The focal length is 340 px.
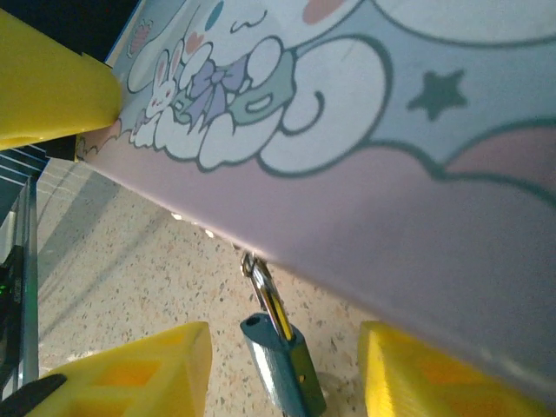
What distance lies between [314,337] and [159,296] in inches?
4.27

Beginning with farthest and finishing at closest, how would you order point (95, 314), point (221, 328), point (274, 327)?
point (95, 314) > point (221, 328) > point (274, 327)

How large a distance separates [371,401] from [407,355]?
2.1 cm

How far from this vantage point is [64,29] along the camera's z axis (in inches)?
21.59

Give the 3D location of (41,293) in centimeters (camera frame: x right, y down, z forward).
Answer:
(-23.6, 8.1, 33.4)

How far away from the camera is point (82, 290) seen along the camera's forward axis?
0.878 feet

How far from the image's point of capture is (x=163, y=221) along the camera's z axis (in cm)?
21.9

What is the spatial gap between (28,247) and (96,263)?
0.23 m

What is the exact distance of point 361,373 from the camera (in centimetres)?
9.1

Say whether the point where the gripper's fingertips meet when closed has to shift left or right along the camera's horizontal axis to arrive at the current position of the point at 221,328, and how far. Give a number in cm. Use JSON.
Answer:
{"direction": "left", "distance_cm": 2.7}

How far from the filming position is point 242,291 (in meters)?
0.15

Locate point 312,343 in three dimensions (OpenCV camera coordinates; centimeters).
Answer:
(1.1, 4.6, 11.8)

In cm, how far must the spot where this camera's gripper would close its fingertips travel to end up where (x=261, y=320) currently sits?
1.2

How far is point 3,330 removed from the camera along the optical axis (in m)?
0.34

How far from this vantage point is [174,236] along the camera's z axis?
204 millimetres

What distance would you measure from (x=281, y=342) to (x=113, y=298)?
0.18m

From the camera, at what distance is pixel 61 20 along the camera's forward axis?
21.30 inches

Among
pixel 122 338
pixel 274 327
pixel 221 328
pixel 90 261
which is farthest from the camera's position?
pixel 90 261

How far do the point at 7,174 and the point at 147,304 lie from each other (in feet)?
1.89

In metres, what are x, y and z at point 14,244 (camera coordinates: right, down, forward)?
(-0.383, 0.047, 0.486)

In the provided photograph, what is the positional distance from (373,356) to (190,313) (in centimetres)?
11.2

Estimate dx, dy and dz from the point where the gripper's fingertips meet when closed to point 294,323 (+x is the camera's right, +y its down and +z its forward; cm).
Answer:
(0.4, 0.7, 3.3)

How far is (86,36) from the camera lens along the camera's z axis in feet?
1.86

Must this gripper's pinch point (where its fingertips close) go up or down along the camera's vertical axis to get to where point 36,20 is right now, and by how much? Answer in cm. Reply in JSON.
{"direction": "up", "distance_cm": 33.4}

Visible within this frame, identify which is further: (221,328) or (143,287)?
(143,287)

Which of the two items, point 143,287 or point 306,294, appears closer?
point 306,294

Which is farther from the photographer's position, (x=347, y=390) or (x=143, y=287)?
(x=143, y=287)
